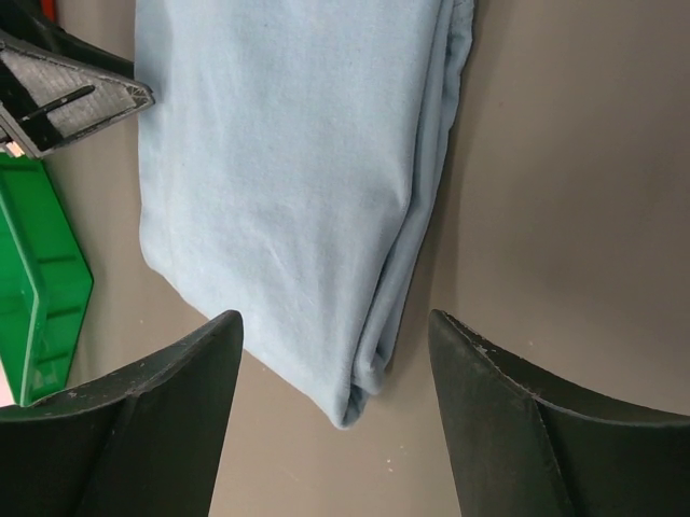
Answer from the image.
Input: depth from camera for point (x=461, y=173)
I need it in millimeters.
Output: 174 mm
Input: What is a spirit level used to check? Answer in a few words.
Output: Whether a surface is level
Input: From the viewpoint of this shot, is point (x=377, y=323) under 140 mm away? Write 1 for yes and 0 for no.
Output: 0
Input: Tell me how far into the scene the spot at (x=280, y=162) sits, measured from the camera. I need it in millimeters.
Output: 207 mm
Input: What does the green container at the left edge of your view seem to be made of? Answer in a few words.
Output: Green plastic
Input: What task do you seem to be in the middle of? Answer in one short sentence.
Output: I seem to be folding or handling a piece of cloth on a table.
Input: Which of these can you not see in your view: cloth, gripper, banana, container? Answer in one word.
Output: Banana
